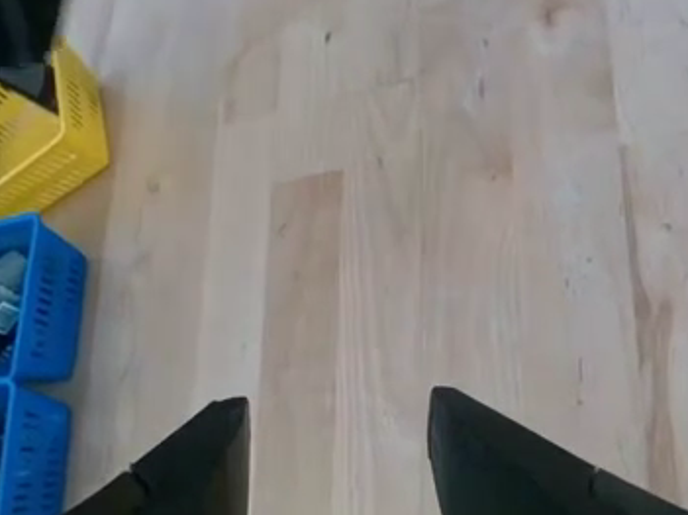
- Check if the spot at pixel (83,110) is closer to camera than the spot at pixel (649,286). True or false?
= False
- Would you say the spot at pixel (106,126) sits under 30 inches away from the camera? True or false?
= True
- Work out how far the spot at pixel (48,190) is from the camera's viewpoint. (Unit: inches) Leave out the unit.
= 18.0
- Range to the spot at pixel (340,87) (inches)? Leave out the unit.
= 15.2
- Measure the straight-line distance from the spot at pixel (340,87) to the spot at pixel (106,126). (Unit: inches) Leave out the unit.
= 8.0
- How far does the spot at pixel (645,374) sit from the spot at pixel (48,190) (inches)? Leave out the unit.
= 15.9
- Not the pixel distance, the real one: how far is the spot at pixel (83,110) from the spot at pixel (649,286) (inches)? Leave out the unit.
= 15.0
